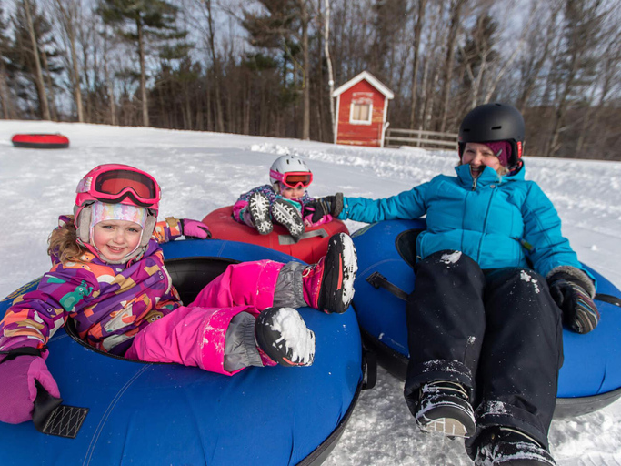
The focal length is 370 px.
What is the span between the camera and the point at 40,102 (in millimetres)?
25699

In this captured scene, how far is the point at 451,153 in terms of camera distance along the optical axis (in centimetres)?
1113

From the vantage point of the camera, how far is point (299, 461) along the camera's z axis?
1.15 metres

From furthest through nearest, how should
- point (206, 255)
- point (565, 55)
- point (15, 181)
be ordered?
point (565, 55) > point (15, 181) > point (206, 255)

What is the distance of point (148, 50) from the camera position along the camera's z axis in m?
20.3

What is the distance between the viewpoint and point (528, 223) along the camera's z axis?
2.19 metres

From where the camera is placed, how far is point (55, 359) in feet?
4.09

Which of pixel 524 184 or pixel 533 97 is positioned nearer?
pixel 524 184

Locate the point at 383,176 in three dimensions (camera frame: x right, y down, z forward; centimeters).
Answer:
(152, -119, 770)

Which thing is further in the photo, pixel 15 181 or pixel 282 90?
pixel 282 90

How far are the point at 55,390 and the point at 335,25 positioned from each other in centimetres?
2444

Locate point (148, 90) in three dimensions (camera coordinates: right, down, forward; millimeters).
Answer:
(-11891, -10435, 26595)

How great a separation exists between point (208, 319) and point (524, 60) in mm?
22625

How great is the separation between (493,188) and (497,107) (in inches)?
21.1

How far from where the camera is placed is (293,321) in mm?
1185

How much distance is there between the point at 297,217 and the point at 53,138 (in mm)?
9520

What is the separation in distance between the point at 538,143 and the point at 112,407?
99.3ft

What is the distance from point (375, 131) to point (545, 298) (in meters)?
15.3

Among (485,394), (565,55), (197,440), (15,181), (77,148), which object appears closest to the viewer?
(197,440)

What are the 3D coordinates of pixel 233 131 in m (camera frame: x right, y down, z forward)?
(-6.36, -8.31, 29.87)

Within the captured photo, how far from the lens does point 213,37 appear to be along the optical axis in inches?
943

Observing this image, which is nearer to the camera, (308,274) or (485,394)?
(485,394)

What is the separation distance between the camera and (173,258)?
202 centimetres
